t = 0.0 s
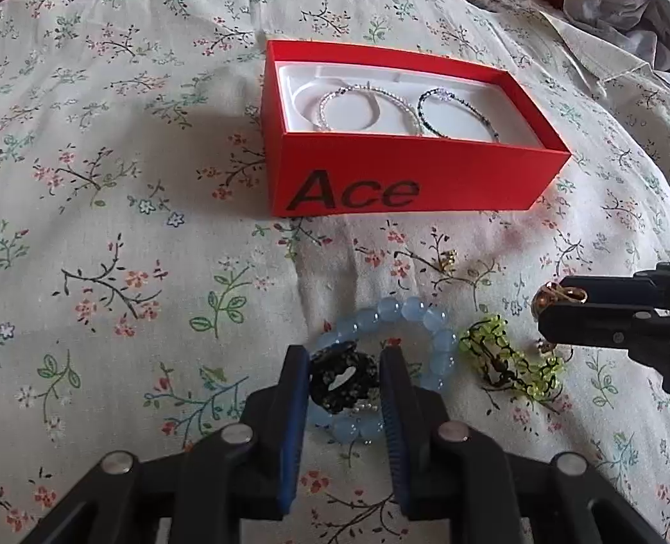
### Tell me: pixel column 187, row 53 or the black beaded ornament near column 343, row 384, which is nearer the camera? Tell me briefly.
Should be the black beaded ornament near column 343, row 384.

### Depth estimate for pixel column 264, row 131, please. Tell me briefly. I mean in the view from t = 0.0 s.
0.233 meters from the camera.

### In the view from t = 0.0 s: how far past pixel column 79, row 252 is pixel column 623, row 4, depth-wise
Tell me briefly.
Close to 0.280 meters.

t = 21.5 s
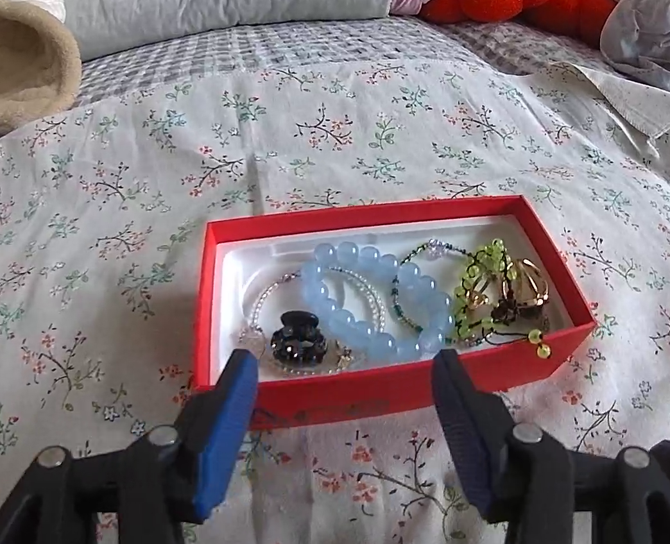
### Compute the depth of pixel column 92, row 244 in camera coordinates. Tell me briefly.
Around 0.282 meters.

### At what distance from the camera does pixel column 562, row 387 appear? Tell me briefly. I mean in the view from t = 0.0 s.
About 0.178 meters from the camera.

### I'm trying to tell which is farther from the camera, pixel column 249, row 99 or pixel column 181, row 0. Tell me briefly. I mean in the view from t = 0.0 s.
The more distant is pixel column 181, row 0.

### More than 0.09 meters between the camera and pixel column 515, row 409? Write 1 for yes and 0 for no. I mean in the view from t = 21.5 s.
1

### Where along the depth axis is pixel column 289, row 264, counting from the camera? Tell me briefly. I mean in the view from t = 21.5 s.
Its depth is about 0.203 meters.

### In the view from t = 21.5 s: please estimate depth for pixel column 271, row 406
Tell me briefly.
0.157 meters from the camera.

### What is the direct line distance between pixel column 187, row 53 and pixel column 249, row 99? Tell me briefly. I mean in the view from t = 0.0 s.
That's roughly 0.127 meters.

